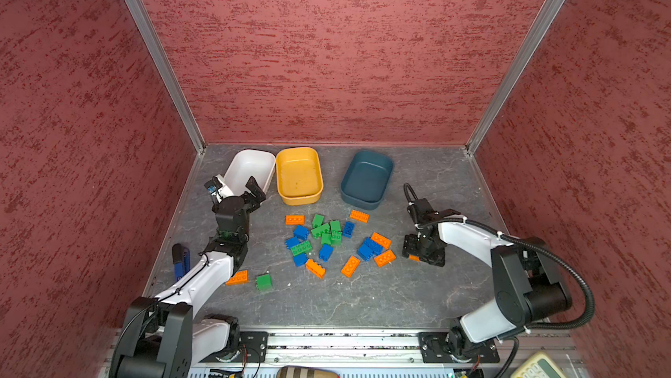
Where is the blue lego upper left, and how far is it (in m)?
(300, 232), 0.959 m
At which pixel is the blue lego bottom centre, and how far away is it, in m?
(325, 252), 0.931 m
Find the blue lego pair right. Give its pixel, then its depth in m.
(369, 248), 0.913 m
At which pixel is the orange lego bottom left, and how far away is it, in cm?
(314, 267), 87.2 cm
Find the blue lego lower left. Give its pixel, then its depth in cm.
(299, 261), 90.9 cm
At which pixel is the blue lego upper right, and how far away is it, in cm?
(349, 227), 97.2 cm
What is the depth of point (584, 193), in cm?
73.9
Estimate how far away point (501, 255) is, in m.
0.472
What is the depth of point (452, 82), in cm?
103.8
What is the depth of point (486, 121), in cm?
115.6
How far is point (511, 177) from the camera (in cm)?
102.9
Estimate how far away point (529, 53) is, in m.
0.929
